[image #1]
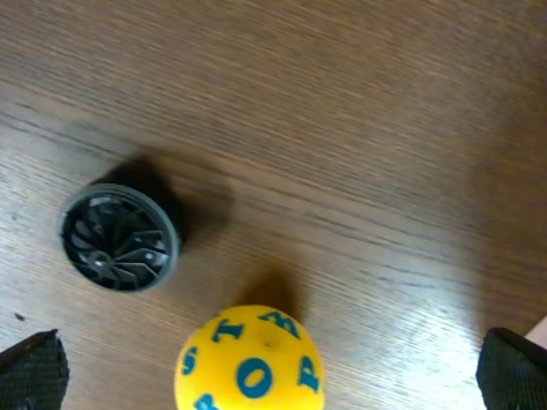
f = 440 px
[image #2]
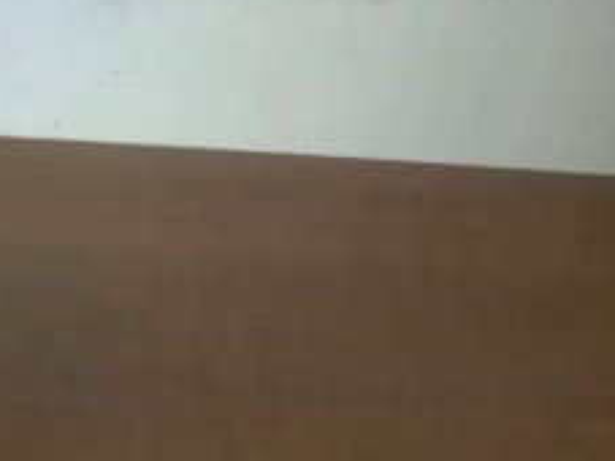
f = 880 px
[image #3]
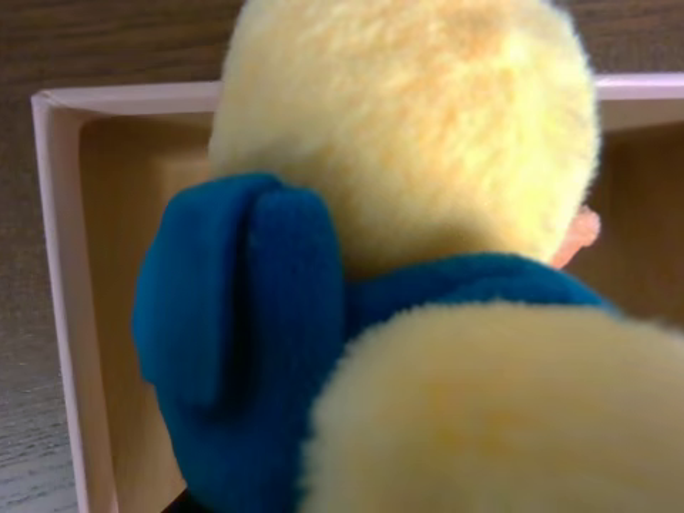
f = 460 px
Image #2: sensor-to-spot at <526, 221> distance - 57cm
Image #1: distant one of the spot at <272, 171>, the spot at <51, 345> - The spot at <272, 171>
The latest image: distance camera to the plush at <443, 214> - 7cm
